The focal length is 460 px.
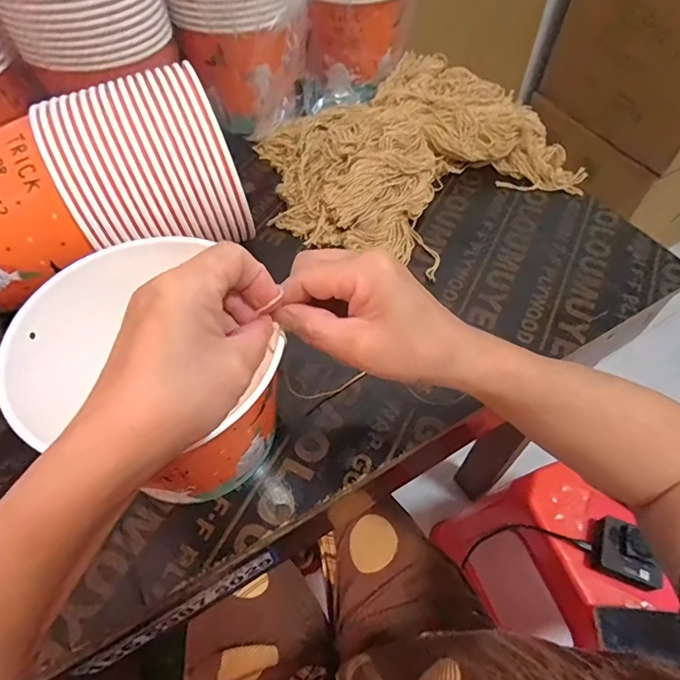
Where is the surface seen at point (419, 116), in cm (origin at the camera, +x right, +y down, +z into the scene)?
(9.7, -27.3, 56.0)

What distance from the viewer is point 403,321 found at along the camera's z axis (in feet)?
0.823

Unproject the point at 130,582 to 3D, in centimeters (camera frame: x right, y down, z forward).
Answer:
(-14.5, 16.8, 31.8)

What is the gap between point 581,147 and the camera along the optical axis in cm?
128.7

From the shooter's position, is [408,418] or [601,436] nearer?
[601,436]

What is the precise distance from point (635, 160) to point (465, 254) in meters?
0.983

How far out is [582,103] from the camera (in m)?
1.171

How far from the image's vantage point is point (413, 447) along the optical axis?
383 mm

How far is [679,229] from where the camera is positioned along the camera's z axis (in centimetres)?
158.6

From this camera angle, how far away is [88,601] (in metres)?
0.314

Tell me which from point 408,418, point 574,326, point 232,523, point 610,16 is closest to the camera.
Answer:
point 232,523

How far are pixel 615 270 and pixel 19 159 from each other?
56.5cm

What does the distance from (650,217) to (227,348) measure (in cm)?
185.5

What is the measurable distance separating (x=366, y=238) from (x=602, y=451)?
0.304 meters

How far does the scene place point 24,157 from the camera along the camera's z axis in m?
0.352

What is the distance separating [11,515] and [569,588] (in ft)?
2.333

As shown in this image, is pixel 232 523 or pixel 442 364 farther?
pixel 232 523

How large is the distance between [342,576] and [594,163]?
1288mm

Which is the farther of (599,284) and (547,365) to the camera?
(599,284)

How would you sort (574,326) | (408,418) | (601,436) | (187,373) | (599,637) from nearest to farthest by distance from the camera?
1. (187,373)
2. (601,436)
3. (408,418)
4. (574,326)
5. (599,637)

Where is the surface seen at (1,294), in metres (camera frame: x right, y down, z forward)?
(-0.288, -0.038, 0.389)

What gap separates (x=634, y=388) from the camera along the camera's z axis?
32.1cm

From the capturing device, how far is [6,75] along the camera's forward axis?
1.536ft
